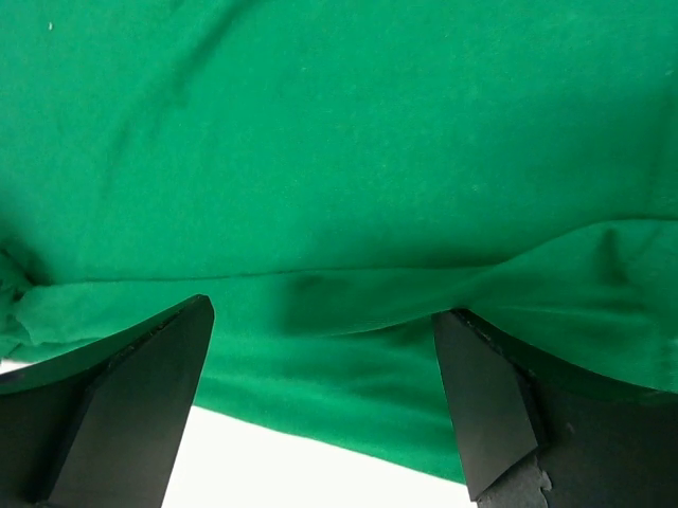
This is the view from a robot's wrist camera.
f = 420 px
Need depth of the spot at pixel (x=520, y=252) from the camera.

That's 13.9cm.

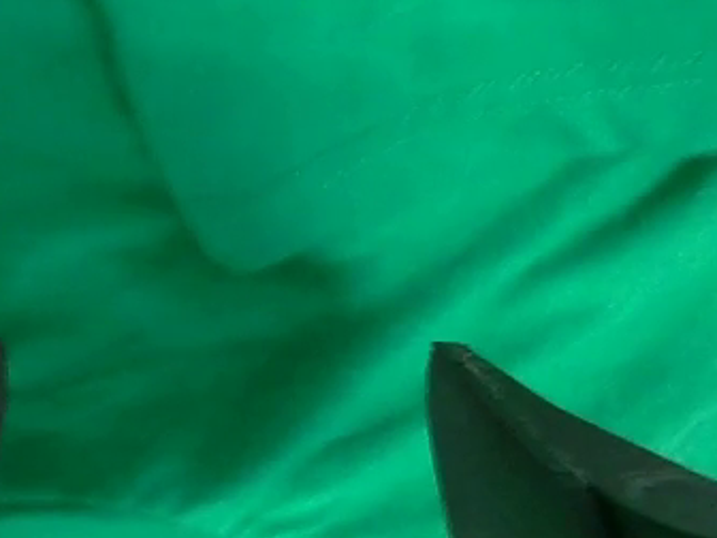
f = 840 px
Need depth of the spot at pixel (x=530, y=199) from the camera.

That's 18.3cm.

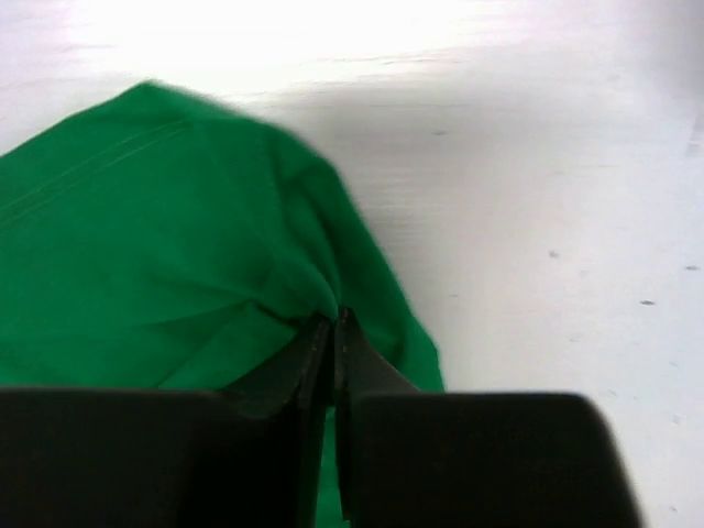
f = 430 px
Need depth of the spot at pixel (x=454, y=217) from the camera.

That's 16.3cm.

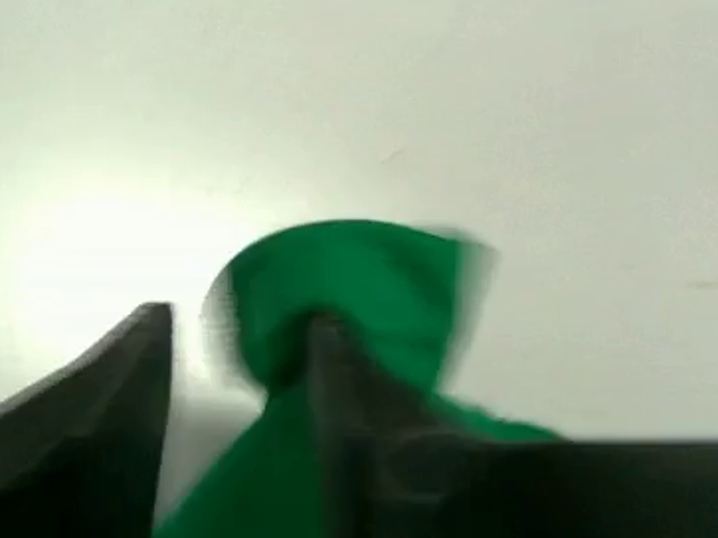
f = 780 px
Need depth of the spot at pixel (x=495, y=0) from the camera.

That's 48.4cm.

